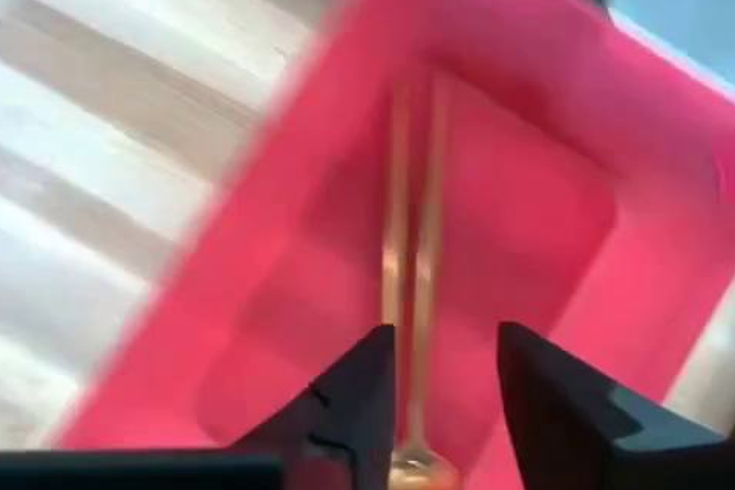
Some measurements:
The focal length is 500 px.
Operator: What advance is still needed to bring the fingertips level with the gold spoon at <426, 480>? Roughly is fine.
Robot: 5 centimeters more.
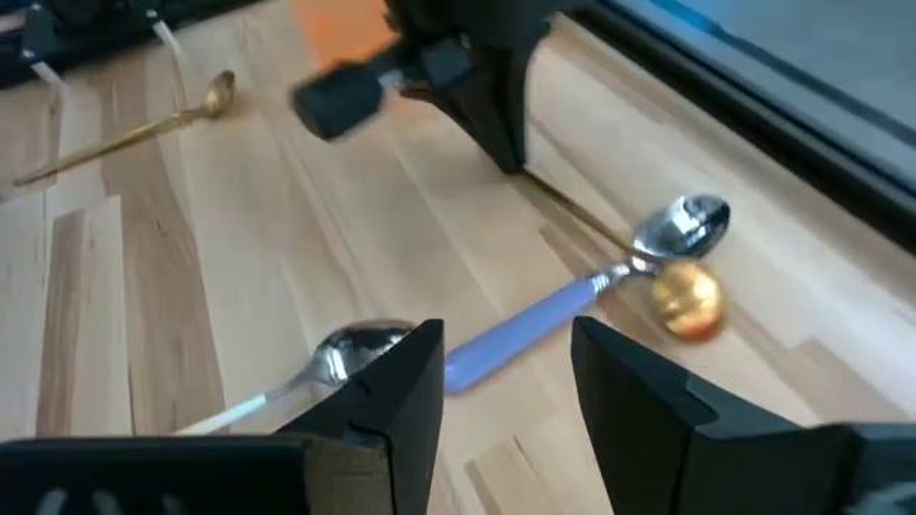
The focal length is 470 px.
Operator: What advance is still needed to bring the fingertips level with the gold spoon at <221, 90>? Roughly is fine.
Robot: 28 centimeters more.
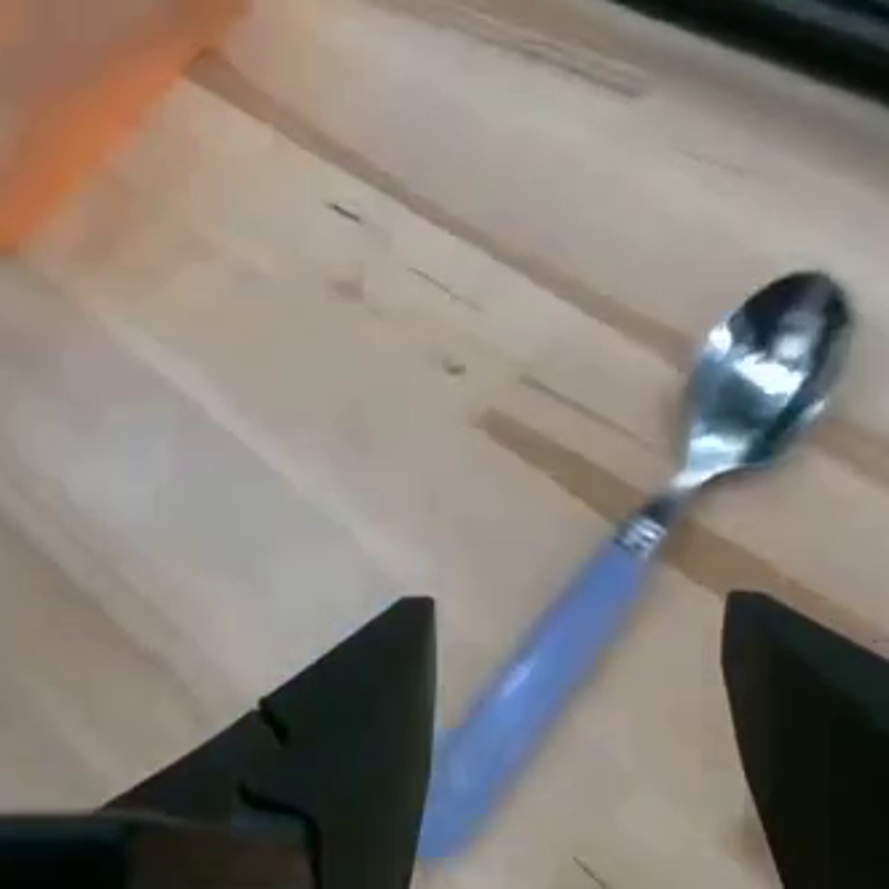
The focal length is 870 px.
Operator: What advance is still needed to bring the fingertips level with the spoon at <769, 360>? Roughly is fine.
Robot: 11 centimeters more.
